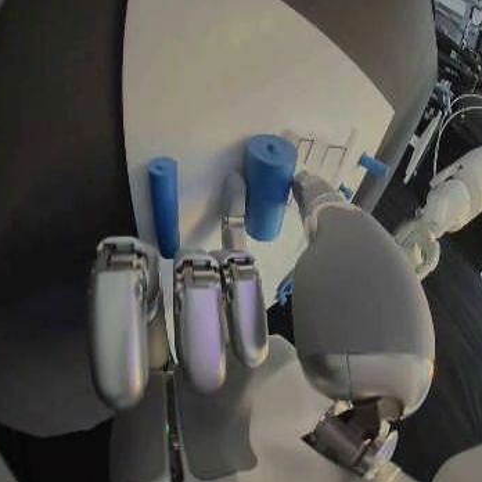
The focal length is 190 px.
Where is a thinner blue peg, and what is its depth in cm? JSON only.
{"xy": [162, 208], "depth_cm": 8.5}
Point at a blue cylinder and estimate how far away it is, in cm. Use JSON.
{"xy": [269, 186], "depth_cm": 12.0}
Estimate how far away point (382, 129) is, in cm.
28.7
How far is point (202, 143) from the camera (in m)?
0.099
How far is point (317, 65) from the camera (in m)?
0.120
